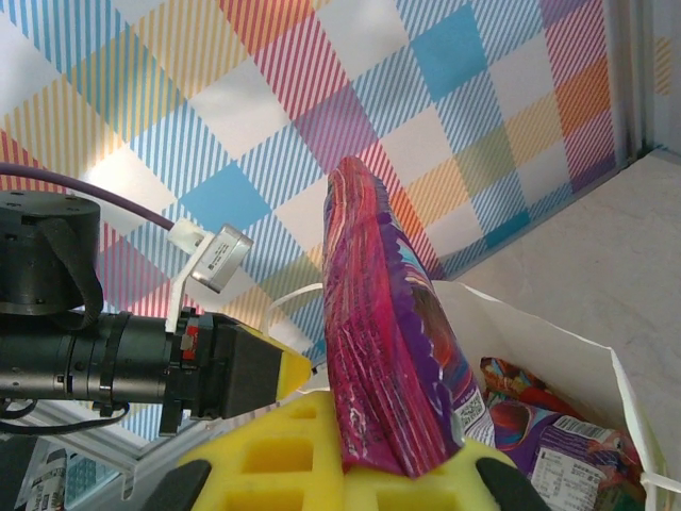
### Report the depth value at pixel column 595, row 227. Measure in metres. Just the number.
0.607

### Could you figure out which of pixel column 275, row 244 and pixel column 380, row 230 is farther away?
pixel column 275, row 244

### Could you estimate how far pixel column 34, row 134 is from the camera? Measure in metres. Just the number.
0.447

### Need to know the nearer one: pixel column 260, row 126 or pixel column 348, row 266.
pixel column 348, row 266

